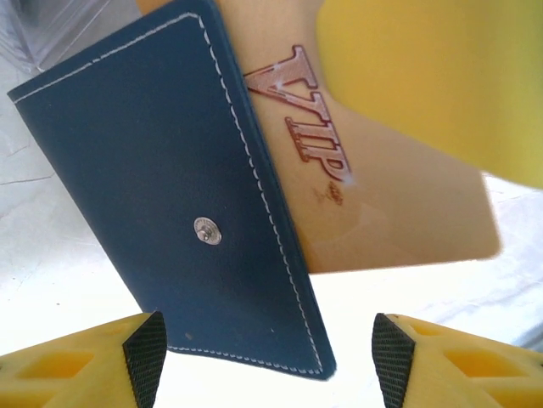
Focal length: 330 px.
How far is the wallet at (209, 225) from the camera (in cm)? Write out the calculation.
Actual size ≈ 9.9 cm
Edge pixels: (106, 38), (291, 373)
Size in pixels = sqrt((291 - 106)^2 + (373 - 38)^2) = 383 px
Distance from the camera = focal length * actual size / size in pixels = 330 * 9.9 / 383 = 8.5 cm
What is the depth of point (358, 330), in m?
0.18
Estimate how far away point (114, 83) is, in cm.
7.9
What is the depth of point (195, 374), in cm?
15.8
